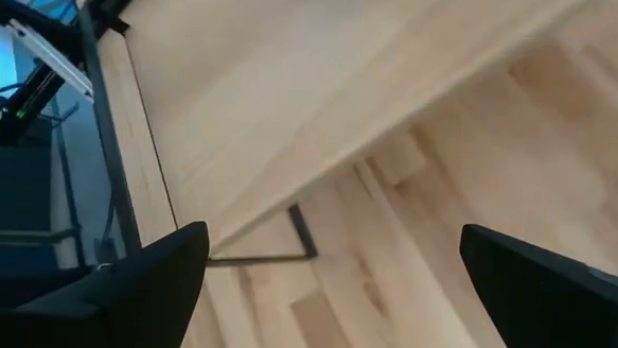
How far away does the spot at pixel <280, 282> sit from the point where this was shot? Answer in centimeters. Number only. 32.9
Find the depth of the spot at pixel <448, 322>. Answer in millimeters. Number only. 252
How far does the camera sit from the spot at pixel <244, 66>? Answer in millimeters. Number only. 202
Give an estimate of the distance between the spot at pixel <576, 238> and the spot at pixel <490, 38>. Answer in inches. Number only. 6.6
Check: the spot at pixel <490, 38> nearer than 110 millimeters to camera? nope
